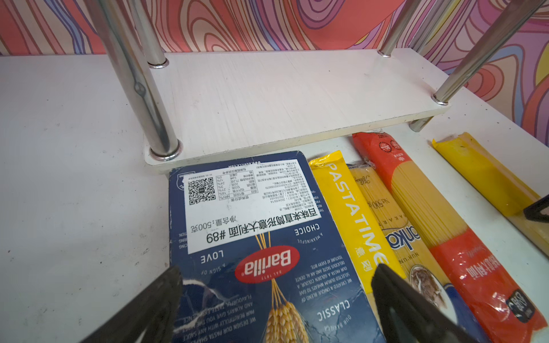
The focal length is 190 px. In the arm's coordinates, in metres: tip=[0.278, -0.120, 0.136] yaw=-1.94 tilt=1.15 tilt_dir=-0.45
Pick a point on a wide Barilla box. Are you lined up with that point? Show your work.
Wide Barilla box: pixel (258, 253)
Where the gripper would land if lowered straight down: (262, 294)
Error right in the picture ≈ -0.005 m
Error up in the picture ≈ 0.026 m
Picture right, in the arm's axes = (cos(yaw), sin(yaw)) = (cos(-1.94), sin(-1.94)) = (-0.361, -0.933)
Picture up, in the arm's axes = (-sin(yaw), cos(yaw)) = (0.933, -0.361)
Move = error right × picture right + error up × picture up = -0.005 × (-0.361, -0.933) + 0.026 × (0.933, -0.361) = (0.026, -0.005) m
Target = tip + move = (0.278, -0.120) + (0.026, -0.005) = (0.304, -0.125) m
Length of the move = √(0.026² + (-0.005)²) = 0.026 m
Lined up (within 0.02 m)? 0.026 ≥ 0.02, so no
